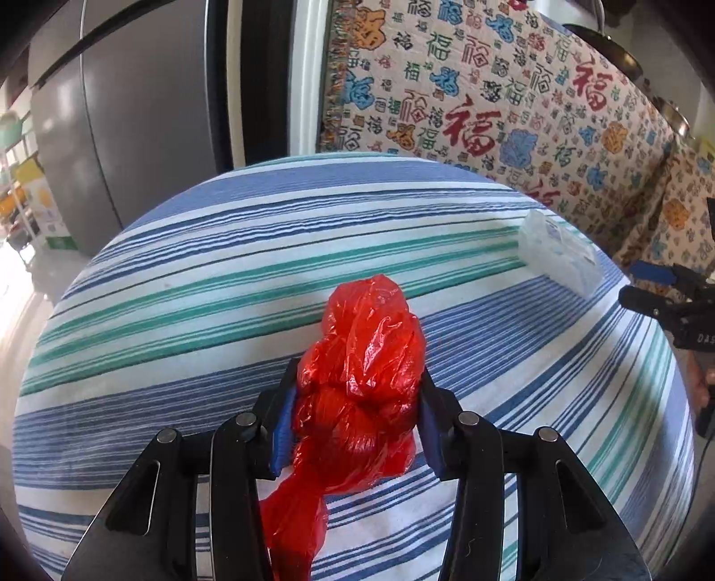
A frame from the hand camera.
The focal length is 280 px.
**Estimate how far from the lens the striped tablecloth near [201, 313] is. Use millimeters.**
131 mm

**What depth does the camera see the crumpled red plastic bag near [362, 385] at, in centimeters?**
9.0 cm

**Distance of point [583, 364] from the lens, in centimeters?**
14.0 cm

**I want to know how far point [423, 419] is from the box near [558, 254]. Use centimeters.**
20.2 cm

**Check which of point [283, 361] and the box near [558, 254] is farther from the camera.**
the box near [558, 254]

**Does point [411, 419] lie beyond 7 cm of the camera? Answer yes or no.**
yes

